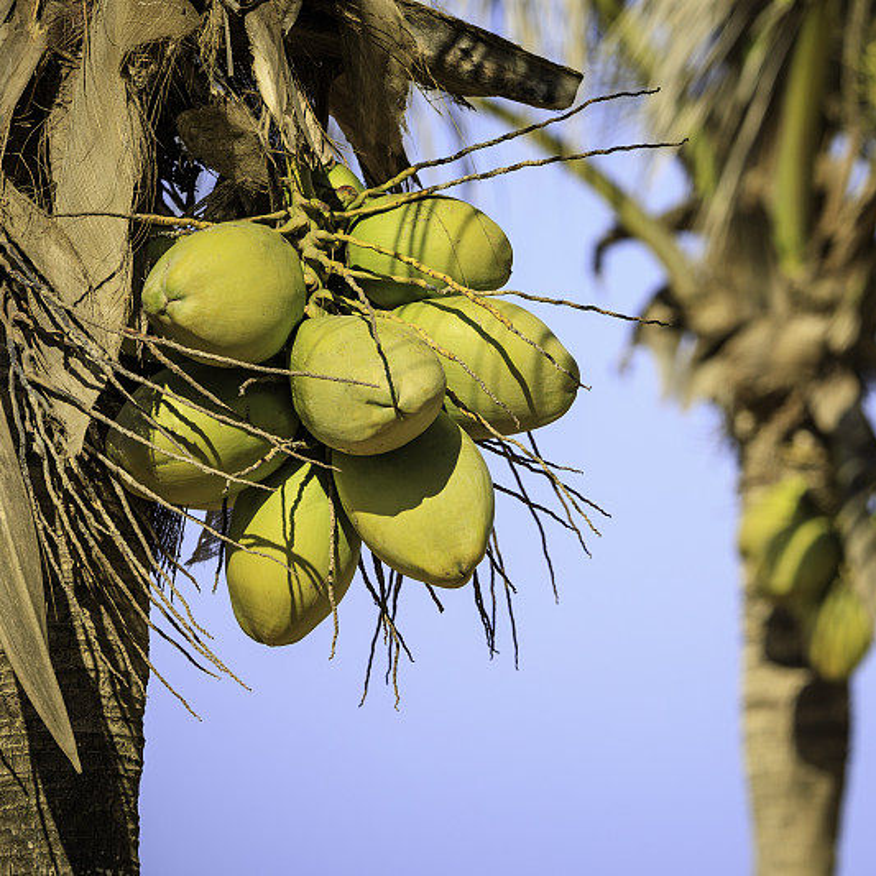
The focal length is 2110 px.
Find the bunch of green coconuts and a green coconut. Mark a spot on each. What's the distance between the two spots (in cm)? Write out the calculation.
Bunch of green coconuts: pixel (337, 396), depth ≈ 232.8 cm
Green coconut: pixel (199, 434), depth ≈ 240.2 cm
Offset in the image plane ≈ 17.4 cm
Depth offset = 240.2 − 232.8 = 7.4 cm
Distance = √(offset in the image plane² + depth offset²) = √(17.4² + 7.4²) = 18.9 cm
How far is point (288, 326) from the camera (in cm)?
241.5
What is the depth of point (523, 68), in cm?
275.2
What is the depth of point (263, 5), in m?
2.52
